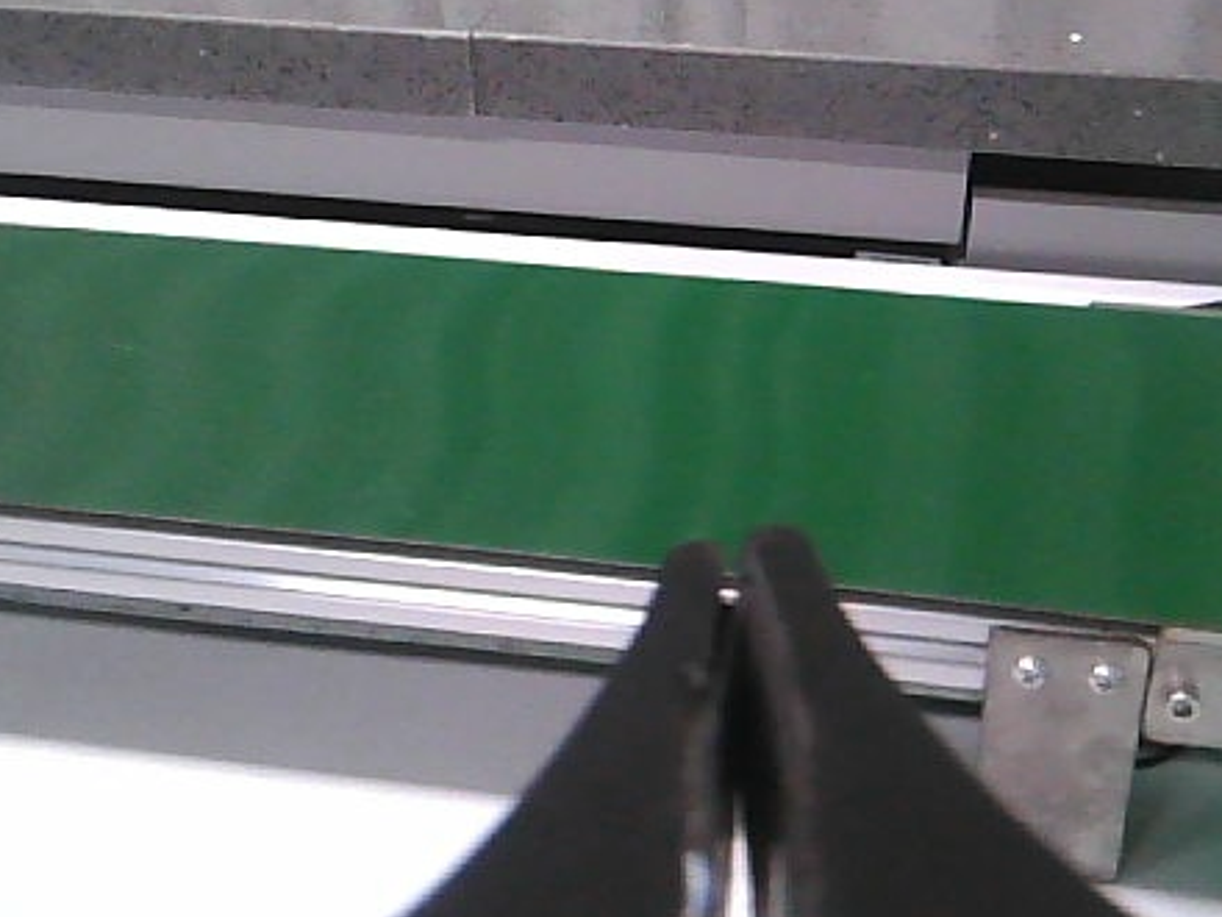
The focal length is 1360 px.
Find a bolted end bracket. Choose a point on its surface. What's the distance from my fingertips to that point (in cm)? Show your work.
Where the fingertips would meet: at (759, 643), depth ≈ 11.7 cm
Bolted end bracket: at (1062, 690), depth ≈ 29.8 cm
Forward = object depth − fingertip depth = 29.8 − 11.7 = 18.1 cm
Right of the fingertips ≈ 7.0 cm
Down from the fingertips ≈ 6.0 cm
Straight-line distance = √(forward² + right² + down²) = √(18.1² + 7.0² + 6.0²) = 20.3 cm
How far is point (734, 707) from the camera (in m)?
0.088
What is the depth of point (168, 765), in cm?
34.8
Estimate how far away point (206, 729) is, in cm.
36.0
